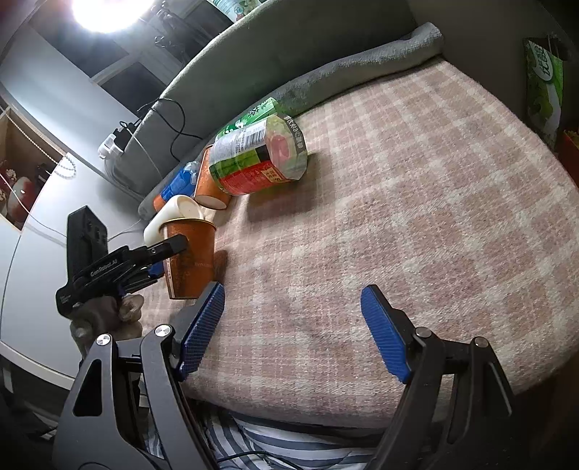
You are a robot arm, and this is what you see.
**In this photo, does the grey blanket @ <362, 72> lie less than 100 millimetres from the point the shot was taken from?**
no

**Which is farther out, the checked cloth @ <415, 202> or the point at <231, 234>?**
the point at <231, 234>

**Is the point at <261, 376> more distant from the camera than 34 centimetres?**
no

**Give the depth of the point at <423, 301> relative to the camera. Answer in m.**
0.119 metres

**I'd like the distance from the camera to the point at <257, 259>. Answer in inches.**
9.0 inches

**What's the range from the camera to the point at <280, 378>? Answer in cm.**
14.8 centimetres

